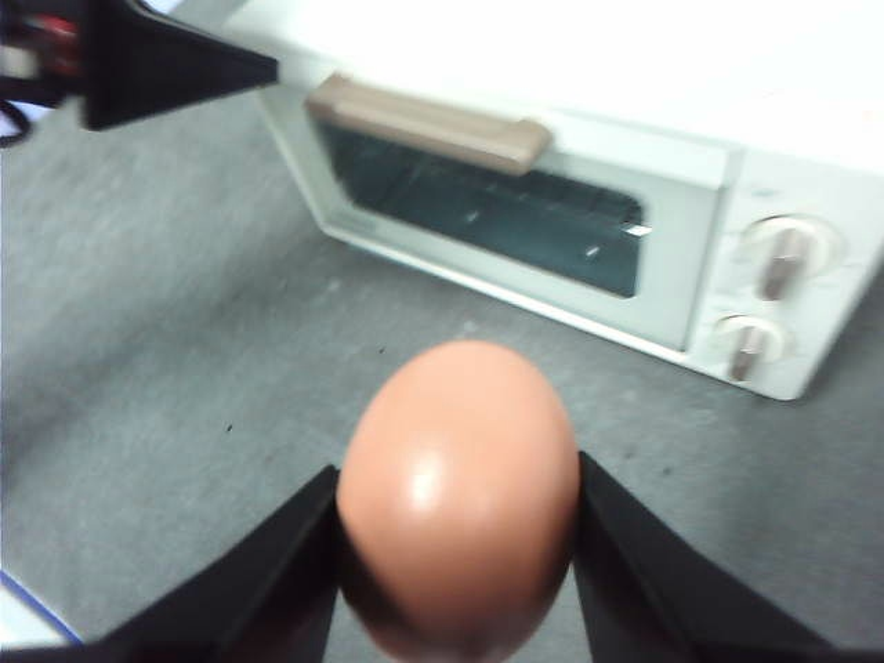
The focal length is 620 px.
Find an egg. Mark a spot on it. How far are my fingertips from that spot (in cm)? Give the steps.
Where the fingertips would meet: pixel (457, 478), depth ≈ 12.3 cm
Egg: pixel (459, 486), depth ≈ 9.4 cm
Ahead = object depth - fingertip depth = 9.4 - 12.3 = -2.9 cm
Right of the fingertips ≈ 0.0 cm
Down from the fingertips ≈ -0.6 cm
Straight-line distance = √(ahead² + right² + down²) = √((-2.9)² + 0.0² + (-0.6)²) = 3.0 cm
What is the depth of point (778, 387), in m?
0.354
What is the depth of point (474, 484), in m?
0.094
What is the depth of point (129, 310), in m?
0.529
